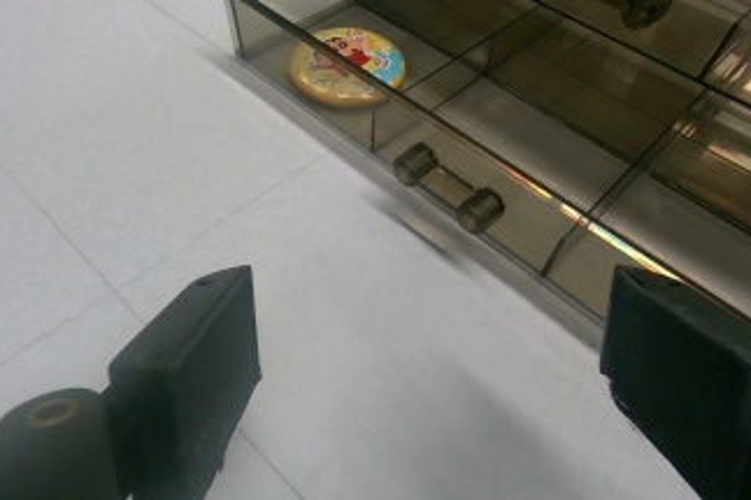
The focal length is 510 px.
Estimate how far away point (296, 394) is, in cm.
12.7
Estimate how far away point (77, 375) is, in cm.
12.5
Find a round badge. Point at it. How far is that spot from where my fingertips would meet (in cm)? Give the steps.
Where the fingertips would meet: at (425, 298), depth ≈ 11.2 cm
Round badge: at (322, 77), depth ≈ 17.0 cm
Forward = object depth - fingertip depth = 17.0 - 11.2 = 5.8 cm
Right of the fingertips ≈ -3.0 cm
Down from the fingertips ≈ -7.1 cm
Total distance = sqrt(forward^2 + right^2 + down^2) = sqrt(5.8^2 + (-3.0)^2 + (-7.1)^2) = 9.6 cm
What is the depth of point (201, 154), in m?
0.172
